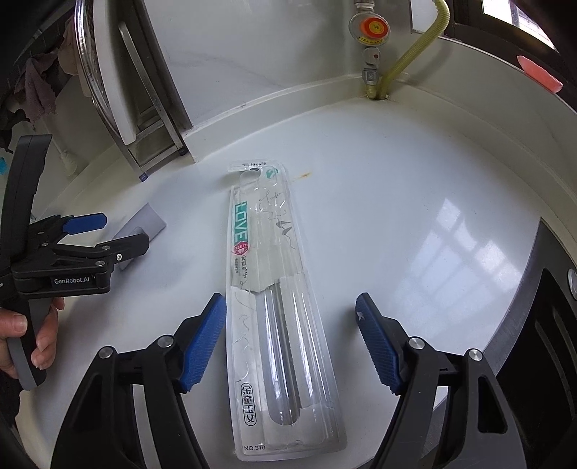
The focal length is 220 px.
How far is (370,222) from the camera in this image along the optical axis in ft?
0.52

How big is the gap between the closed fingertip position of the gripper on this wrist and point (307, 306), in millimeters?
10

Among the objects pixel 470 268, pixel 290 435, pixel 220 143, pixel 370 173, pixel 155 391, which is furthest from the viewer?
pixel 220 143

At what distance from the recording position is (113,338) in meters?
0.14

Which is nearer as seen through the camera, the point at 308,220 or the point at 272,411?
the point at 272,411

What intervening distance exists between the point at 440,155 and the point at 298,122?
0.18m

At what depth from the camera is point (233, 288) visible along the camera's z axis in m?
0.14

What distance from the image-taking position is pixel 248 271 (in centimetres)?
14.8

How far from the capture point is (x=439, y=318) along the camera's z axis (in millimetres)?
110

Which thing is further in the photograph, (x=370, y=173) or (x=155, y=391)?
(x=370, y=173)

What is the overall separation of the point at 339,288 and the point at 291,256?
3.9cm

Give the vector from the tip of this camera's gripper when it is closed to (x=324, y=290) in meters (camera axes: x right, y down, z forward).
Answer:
(0.021, -0.009, 0.006)

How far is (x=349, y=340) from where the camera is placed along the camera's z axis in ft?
0.38

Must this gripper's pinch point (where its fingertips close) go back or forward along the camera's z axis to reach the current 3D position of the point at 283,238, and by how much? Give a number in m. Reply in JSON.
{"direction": "forward", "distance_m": 0.031}

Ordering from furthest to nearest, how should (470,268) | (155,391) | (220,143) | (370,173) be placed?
(220,143), (370,173), (470,268), (155,391)

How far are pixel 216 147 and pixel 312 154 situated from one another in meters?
0.13

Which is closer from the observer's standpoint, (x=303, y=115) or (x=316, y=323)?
(x=316, y=323)

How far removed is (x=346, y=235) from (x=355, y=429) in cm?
12.8

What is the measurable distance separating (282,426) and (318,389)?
2.9cm

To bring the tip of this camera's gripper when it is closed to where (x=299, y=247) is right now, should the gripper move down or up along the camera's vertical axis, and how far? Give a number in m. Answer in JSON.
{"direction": "up", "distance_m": 0.036}

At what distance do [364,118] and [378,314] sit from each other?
0.866ft

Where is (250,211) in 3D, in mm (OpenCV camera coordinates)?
(-32, -29, 182)

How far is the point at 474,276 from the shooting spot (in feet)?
0.39

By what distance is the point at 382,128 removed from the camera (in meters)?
0.23

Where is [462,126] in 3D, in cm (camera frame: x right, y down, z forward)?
(23.6, -16.4, 20.1)

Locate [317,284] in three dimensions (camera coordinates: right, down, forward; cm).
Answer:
(1.8, 2.4, 13.9)

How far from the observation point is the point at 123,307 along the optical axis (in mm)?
150
